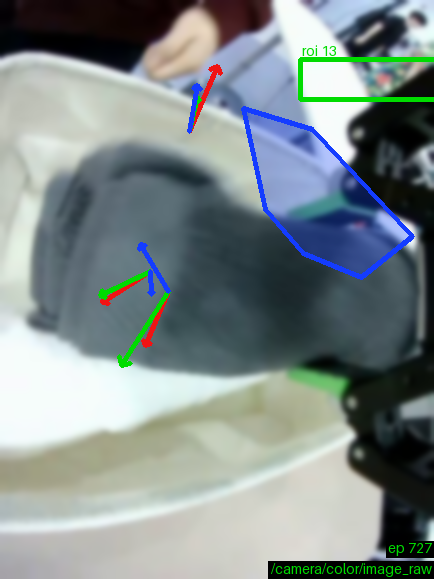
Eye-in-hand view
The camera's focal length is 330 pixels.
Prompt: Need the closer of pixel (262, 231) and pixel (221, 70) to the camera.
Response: pixel (262, 231)

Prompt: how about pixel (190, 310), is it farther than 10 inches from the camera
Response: No.

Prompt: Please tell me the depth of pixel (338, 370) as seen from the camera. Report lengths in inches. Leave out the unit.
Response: 4.5

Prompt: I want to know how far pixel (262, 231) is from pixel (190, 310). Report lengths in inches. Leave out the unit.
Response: 1.5

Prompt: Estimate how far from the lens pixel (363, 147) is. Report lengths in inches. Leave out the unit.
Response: 3.8

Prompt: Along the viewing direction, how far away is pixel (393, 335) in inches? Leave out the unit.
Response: 5.0

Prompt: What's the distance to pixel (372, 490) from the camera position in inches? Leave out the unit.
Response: 16.5

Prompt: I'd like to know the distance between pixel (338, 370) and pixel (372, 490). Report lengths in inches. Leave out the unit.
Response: 18.4

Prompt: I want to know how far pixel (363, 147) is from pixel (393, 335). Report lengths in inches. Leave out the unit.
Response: 3.1

